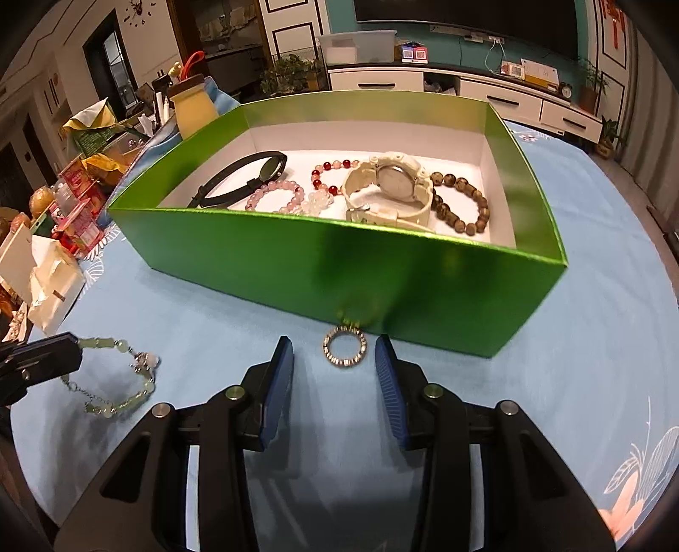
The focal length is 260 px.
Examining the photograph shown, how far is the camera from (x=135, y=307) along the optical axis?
0.169 m

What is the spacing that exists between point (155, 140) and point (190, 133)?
2.37 inches

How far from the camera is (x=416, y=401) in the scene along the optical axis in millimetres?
76

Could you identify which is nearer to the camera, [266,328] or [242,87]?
[266,328]

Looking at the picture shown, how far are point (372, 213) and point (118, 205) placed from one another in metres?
0.199

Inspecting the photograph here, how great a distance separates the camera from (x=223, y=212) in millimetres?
94

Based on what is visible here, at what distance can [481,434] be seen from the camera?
6.3 centimetres

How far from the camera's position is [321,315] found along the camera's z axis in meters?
0.137

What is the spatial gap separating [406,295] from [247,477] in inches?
4.42

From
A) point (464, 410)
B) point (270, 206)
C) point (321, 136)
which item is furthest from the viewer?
point (321, 136)

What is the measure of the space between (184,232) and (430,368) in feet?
0.464

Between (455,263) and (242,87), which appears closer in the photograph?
(455,263)

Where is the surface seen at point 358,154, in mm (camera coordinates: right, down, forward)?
(24, -129, 255)

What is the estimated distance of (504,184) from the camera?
0.131 m

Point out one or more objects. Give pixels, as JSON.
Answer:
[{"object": "ring", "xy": [345, 349]}, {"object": "green bead bracelet", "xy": [117, 374]}]

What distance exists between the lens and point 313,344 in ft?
0.442

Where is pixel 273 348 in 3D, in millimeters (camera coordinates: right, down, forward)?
(-34, 39, 136)

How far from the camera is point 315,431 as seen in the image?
106 millimetres
